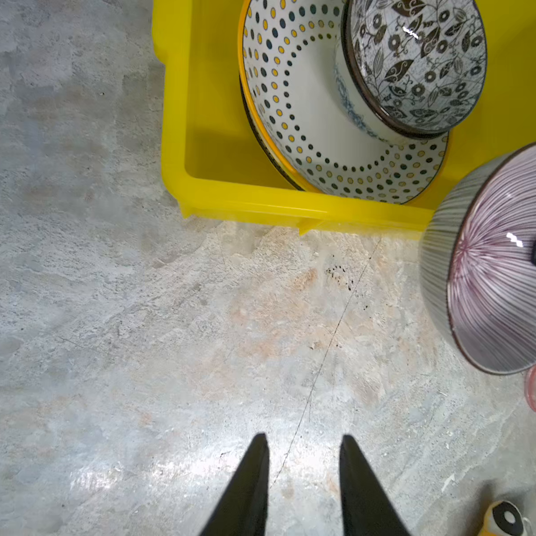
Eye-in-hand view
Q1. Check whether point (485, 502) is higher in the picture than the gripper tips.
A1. No.

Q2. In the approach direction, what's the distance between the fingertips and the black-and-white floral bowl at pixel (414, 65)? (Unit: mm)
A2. 246 millimetres.

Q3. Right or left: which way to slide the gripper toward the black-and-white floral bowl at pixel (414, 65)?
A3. Right.

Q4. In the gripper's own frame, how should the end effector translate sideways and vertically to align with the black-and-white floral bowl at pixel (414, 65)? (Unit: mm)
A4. Right 100 millimetres / up 123 millimetres.

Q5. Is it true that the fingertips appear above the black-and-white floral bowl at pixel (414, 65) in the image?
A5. No.

